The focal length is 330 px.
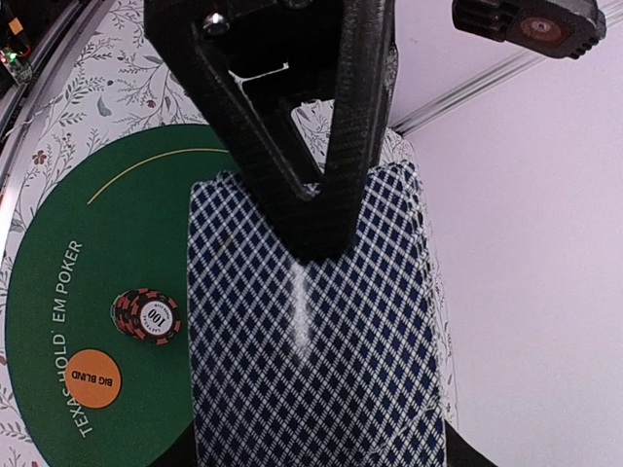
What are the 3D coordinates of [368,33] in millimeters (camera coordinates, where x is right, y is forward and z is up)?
(12, 63, 43)

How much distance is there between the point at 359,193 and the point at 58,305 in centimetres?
26.5

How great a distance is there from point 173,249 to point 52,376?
6.49 inches

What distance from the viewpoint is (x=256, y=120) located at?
78 mm

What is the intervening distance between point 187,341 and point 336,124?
10.64 inches

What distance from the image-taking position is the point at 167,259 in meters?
0.294

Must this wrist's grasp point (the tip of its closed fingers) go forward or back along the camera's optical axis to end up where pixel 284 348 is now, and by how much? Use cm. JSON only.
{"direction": "back", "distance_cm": 2.9}

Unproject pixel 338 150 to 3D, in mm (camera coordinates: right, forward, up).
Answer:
(6, 73, 18)

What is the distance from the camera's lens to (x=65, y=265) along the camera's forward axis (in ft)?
0.736

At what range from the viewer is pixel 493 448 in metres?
0.468

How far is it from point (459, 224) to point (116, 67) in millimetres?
659

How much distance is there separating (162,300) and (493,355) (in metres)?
0.571

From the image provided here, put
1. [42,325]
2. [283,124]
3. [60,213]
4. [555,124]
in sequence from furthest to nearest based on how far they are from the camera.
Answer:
[555,124]
[60,213]
[42,325]
[283,124]

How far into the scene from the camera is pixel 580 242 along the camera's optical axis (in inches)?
17.70

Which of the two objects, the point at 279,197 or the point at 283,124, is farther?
the point at 283,124

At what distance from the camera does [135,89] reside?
1.056 feet

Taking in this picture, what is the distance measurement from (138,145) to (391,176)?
0.313 metres

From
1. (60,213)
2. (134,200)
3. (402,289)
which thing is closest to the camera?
(402,289)

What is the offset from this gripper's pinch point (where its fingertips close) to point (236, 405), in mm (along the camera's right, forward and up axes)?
(-16, -36, 18)

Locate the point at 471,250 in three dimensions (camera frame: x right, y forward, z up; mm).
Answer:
(320, 616, -38)

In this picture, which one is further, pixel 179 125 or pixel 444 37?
pixel 444 37

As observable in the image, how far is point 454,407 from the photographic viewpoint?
543 mm

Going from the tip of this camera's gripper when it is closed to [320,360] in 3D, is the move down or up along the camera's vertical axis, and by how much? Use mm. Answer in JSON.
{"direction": "up", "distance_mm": 26}

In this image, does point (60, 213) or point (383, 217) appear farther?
point (60, 213)

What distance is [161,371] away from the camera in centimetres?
25.3

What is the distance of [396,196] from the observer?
76 millimetres

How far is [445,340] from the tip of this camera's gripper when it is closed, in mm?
581
